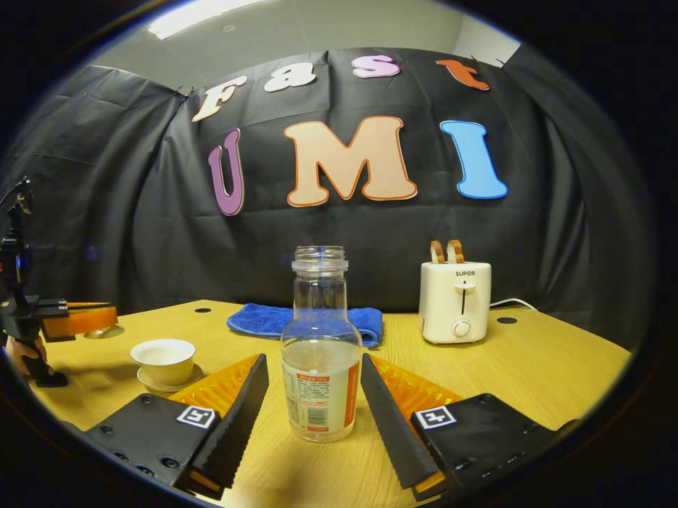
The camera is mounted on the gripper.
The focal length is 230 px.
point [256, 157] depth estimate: 66 cm
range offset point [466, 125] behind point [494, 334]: 15 cm
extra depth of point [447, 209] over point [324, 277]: 41 cm
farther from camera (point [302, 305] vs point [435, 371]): Point [435, 371]
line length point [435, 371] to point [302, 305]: 26 cm
